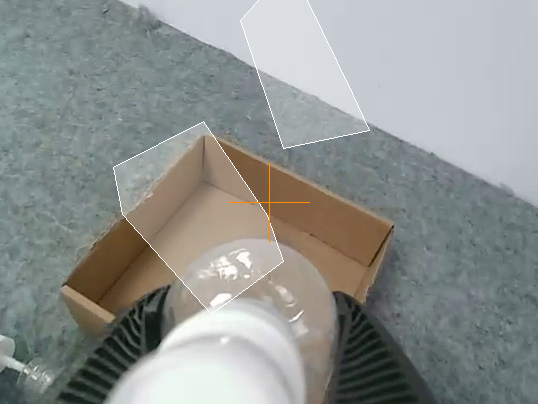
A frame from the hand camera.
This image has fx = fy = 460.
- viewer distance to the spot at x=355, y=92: 45.0 cm
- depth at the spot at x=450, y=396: 30.0 cm
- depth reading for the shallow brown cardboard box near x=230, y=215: 36.6 cm
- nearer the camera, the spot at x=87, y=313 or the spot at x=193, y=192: The spot at x=87, y=313
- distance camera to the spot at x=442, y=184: 41.2 cm
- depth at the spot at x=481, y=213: 39.6 cm
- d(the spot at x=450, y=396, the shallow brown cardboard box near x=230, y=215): 19.8 cm
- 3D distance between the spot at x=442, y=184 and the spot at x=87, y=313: 30.9 cm
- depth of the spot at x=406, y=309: 33.0 cm
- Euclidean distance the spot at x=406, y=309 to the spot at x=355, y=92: 21.8 cm
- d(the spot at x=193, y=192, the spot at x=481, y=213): 24.2 cm
